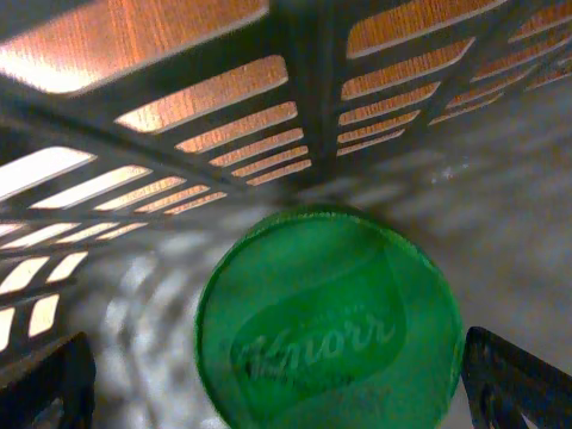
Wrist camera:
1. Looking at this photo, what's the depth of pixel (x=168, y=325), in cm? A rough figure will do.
19 centimetres
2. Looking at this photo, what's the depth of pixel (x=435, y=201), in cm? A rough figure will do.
17 centimetres
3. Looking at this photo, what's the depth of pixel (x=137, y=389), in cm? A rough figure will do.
19 centimetres
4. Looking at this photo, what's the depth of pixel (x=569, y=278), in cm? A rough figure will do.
17 centimetres
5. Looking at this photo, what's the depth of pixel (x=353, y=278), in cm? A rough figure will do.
9 centimetres
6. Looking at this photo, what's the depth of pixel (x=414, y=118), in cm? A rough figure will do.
13 centimetres
